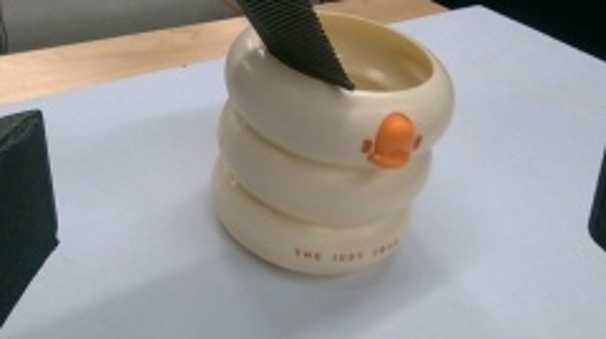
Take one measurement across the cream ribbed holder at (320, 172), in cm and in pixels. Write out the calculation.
Real size ~ 12.6 cm
Edge pixels: (317, 271), (348, 17)
Size in pixels = sqrt((348 - 317)**2 + (271 - 17)**2) = 256 px
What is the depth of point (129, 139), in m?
0.333
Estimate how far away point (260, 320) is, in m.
0.239
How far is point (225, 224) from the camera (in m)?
0.271
